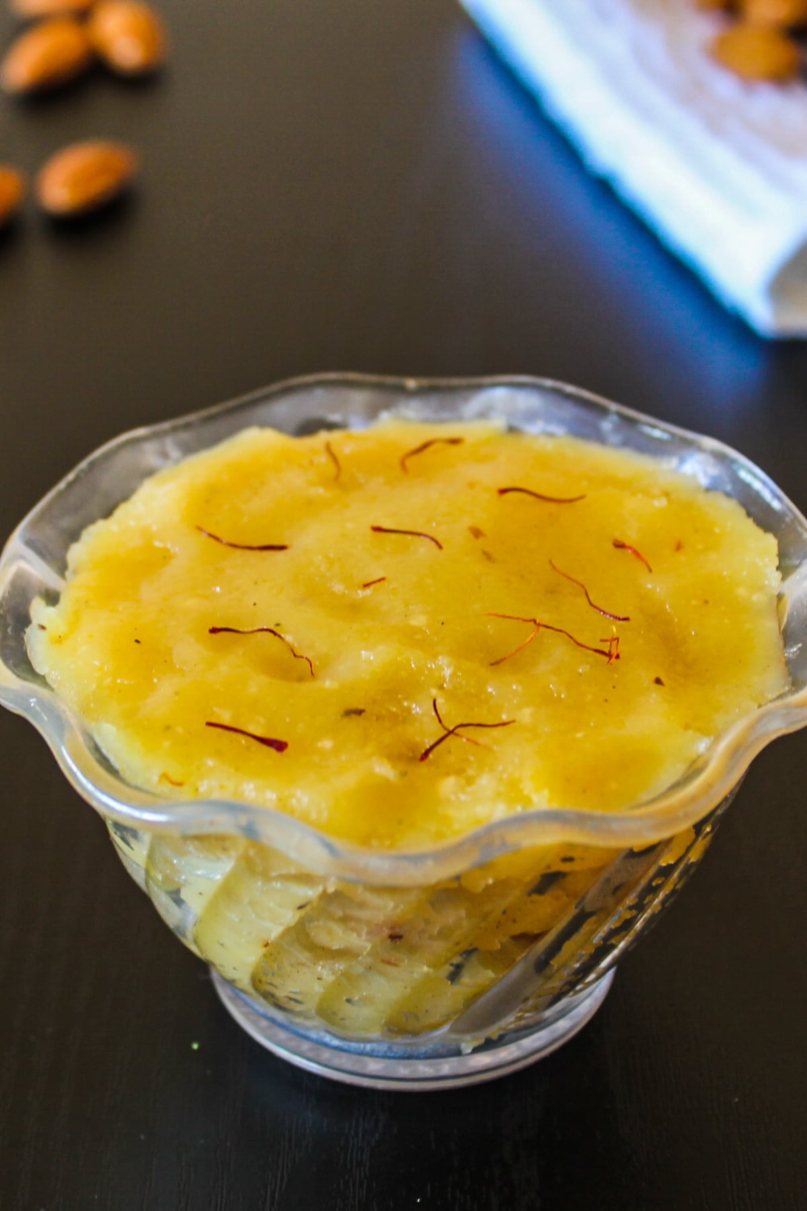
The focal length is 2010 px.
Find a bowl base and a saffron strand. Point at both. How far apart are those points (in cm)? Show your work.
Bowl base: pixel (407, 1057), depth ≈ 25.3 cm
Saffron strand: pixel (264, 632), depth ≈ 24.3 cm
Offset in the image plane ≈ 5.6 cm
Depth offset = 25.3 − 24.3 = 1.0 cm
Distance = √(offset in the image plane² + depth offset²) = √(5.6² + 1.0²) = 5.7 cm
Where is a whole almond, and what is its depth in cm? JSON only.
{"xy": [85, 177], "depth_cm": 43.0}
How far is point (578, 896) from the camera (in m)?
0.23
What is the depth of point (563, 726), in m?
0.23
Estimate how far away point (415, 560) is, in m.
0.25
